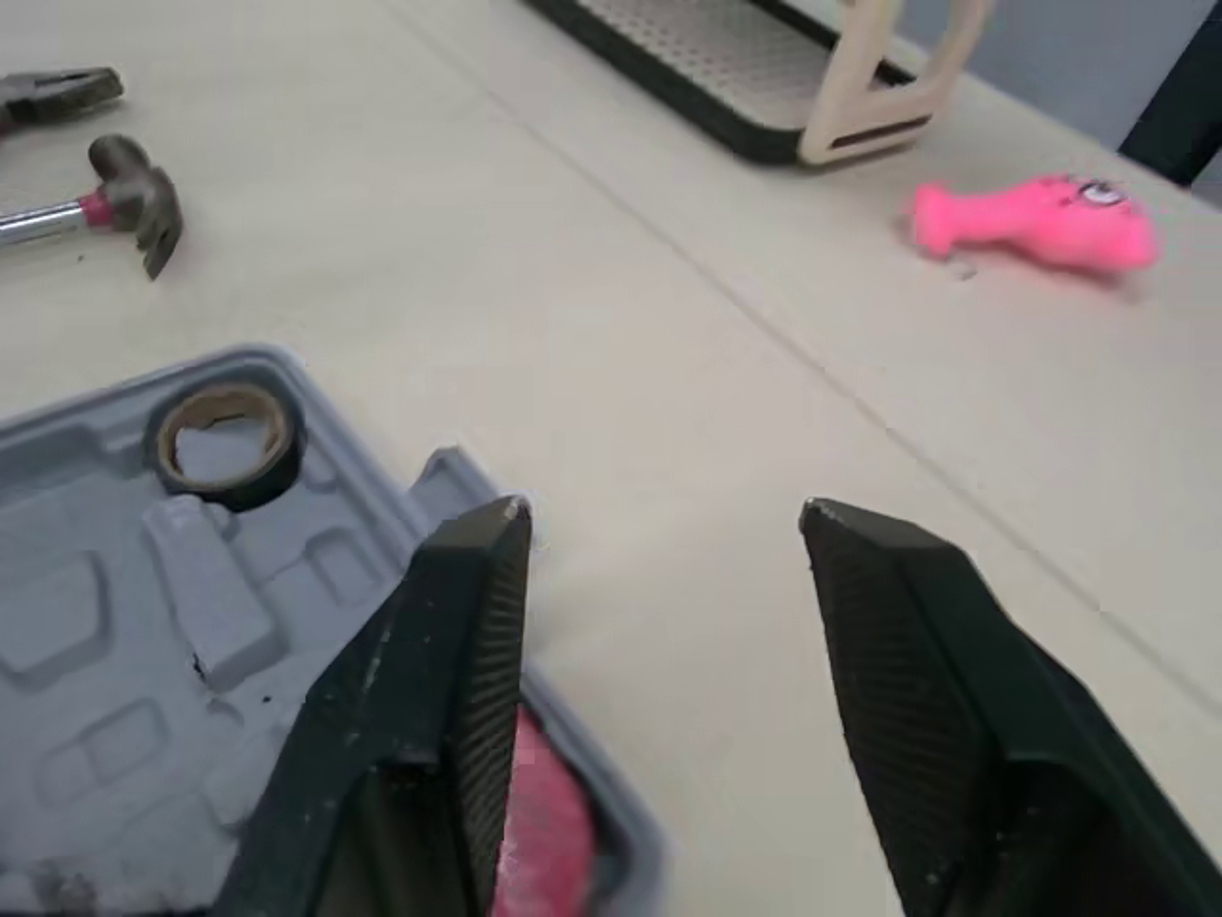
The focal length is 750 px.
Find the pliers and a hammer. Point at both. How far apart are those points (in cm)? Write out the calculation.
Pliers: pixel (48, 96), depth ≈ 31.6 cm
Hammer: pixel (134, 199), depth ≈ 27.6 cm
Offset across the image ≈ 8.4 cm
Depth offset = 31.6 - 27.6 = 4.0 cm
Distance = √(offset across the image² + depth offset²) = √(8.4² + 4.0²) = 9.3 cm
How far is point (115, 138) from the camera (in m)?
0.293
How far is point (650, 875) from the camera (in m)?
0.156
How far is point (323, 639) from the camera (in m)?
0.188
